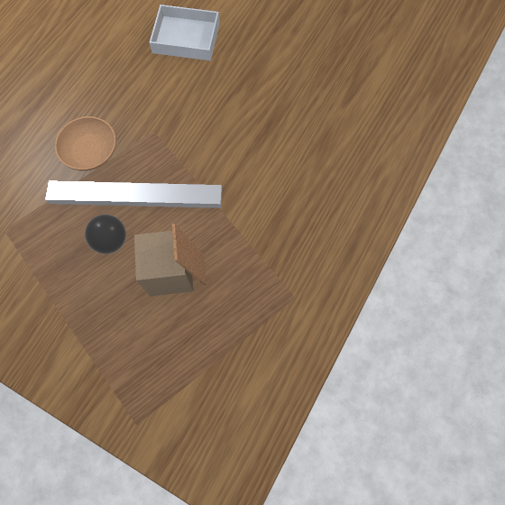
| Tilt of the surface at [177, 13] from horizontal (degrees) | 88 |
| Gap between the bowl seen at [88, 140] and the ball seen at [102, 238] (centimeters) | 8.3 |
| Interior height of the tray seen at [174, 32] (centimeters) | 2.3 |
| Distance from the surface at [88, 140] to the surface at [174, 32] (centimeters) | 24.9 |
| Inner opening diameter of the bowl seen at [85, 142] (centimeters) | 8.8 |
